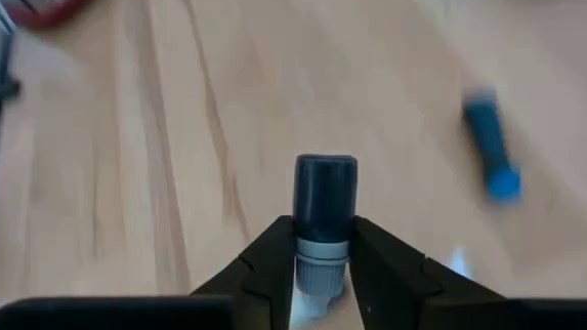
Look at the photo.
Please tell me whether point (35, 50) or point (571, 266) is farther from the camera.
point (35, 50)
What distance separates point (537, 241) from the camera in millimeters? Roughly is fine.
around 183 millimeters
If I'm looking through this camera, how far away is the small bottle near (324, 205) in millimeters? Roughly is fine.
around 92 millimeters
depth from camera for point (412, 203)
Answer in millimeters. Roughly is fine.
around 207 millimeters
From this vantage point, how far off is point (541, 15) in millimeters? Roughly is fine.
around 243 millimeters
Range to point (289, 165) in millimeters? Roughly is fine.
around 240 millimeters
